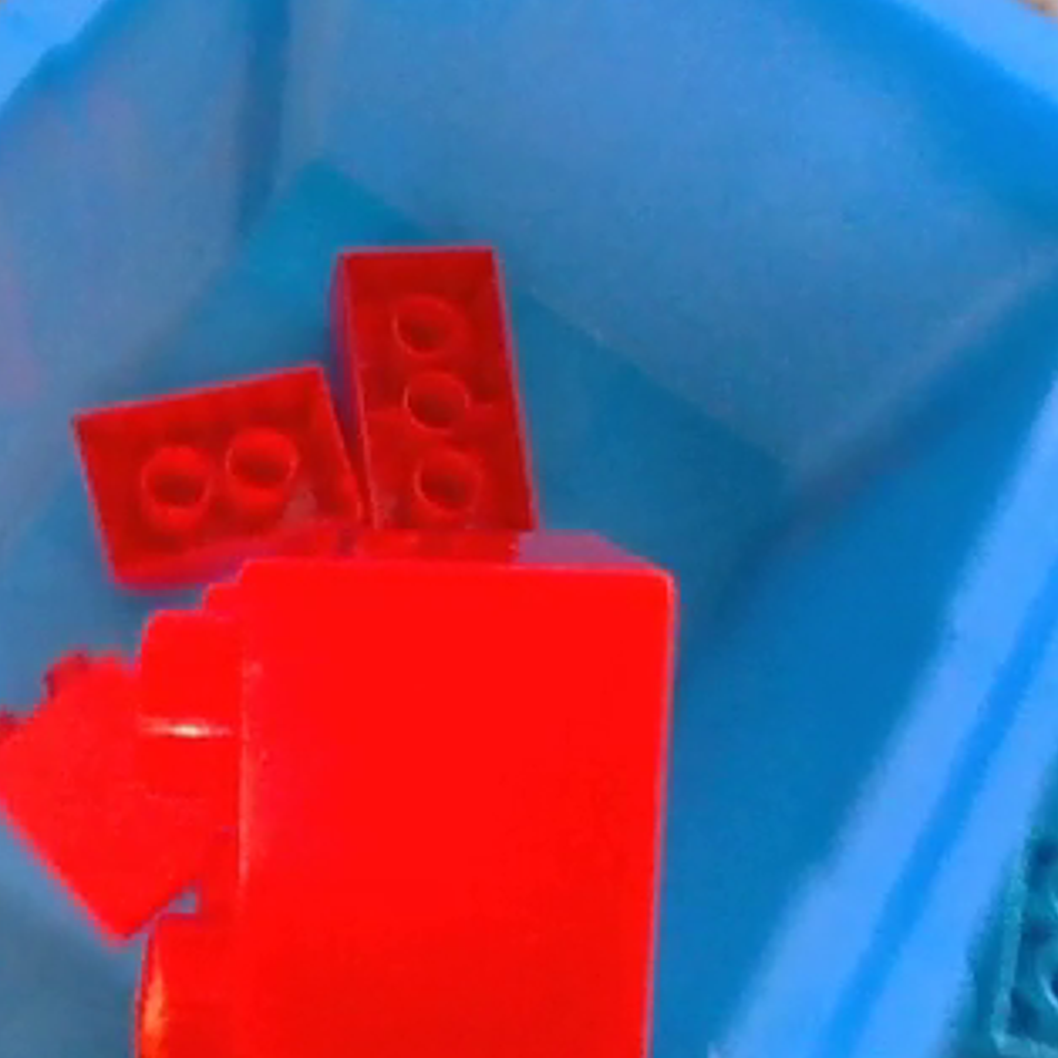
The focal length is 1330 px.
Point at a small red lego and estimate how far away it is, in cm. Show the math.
Position in the image: (419, 311)
Edge pixels: (356, 404), (513, 380)
Apparent size = √((513 - 356)² + (404 - 380)²) = 159 px
Actual size ≈ 3.1 cm
Distance from the camera = focal length · actual size / apparent size = 1330 · 3.1 / 159 = 25.9 cm
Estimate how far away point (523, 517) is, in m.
0.249
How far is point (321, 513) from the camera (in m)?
0.246
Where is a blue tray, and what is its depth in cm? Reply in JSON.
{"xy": [1025, 429], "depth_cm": 17.5}
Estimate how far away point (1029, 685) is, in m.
0.162
